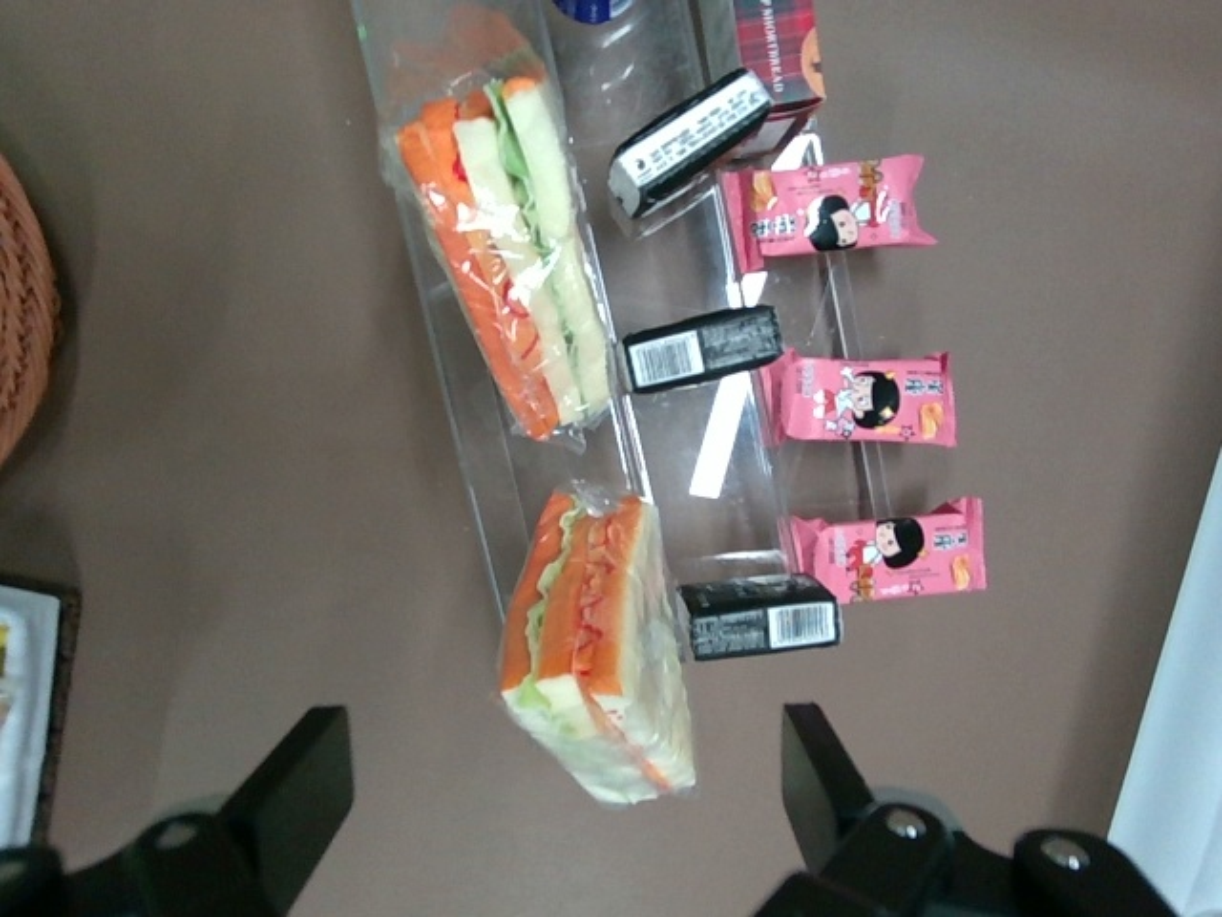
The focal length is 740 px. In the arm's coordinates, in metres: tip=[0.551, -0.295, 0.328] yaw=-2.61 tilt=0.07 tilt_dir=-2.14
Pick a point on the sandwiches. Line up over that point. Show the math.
Sandwiches: at (594, 640)
Where the gripper would land: (576, 566)
Error right in the image: about 0.005 m
Error up in the image: about -0.017 m
Image right, in the arm's axes = (cos(yaw), sin(yaw)) = (cos(-2.61), sin(-2.61)) = (-0.862, -0.507)
Image up, in the arm's axes = (-sin(yaw), cos(yaw)) = (0.507, -0.862)
Move = error right * image right + error up * image up = 0.005 * (-0.862, -0.507) + (-0.017) * (0.507, -0.862) = (-0.013, 0.012) m
New position = tip + move = (0.551, -0.295) + (-0.013, 0.012) = (0.538, -0.283) m
Distance to move = sqrt((-0.013)^2 + 0.012^2) = 0.018 m
Lined up to begin with (within 0.02 m)? 0.018 < 0.02, so yes
